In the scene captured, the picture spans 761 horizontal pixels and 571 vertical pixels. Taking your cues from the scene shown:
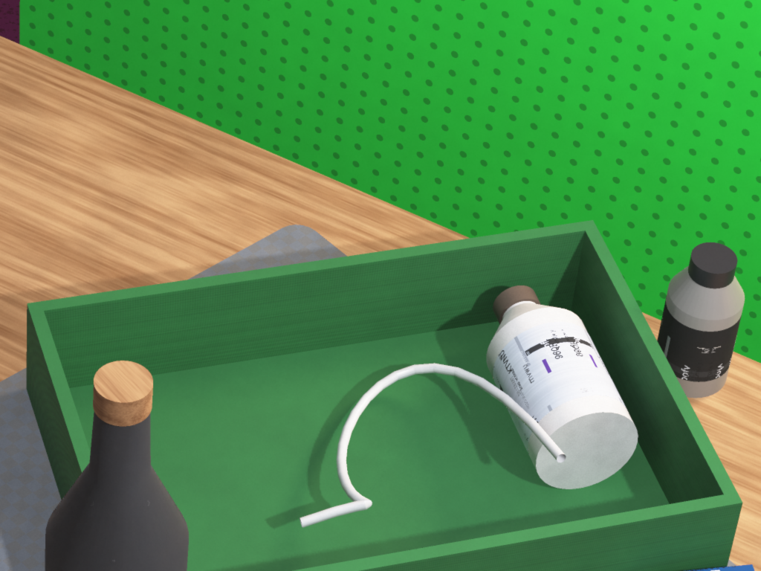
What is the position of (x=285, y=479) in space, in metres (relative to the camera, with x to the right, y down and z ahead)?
(-0.059, 0.122, 1.881)

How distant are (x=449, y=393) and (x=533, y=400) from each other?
3.59 inches

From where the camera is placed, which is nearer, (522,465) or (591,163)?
(522,465)

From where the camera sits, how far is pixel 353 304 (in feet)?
6.402

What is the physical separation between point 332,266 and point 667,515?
285 mm

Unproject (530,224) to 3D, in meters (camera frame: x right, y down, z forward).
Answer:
(0.119, -0.048, 2.377)

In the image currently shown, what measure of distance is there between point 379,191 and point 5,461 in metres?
0.637

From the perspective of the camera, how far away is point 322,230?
2061 millimetres

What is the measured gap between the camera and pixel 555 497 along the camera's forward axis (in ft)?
6.203

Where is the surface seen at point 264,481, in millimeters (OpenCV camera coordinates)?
(-72, 123, 1879)

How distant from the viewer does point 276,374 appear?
1950mm

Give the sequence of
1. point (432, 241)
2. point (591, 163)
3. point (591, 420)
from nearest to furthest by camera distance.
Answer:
point (591, 420), point (432, 241), point (591, 163)

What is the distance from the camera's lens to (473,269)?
196.3 cm

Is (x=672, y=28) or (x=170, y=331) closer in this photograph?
(x=170, y=331)

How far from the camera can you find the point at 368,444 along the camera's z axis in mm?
1911

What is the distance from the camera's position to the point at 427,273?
1953 mm

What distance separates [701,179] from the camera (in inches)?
89.03

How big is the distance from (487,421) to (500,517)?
83 millimetres

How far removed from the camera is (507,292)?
6.419ft

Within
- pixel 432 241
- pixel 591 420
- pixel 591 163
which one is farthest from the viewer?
pixel 591 163

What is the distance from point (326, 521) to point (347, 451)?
6.2 centimetres

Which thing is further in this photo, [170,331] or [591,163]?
[591,163]

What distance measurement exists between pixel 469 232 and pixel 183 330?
537 millimetres
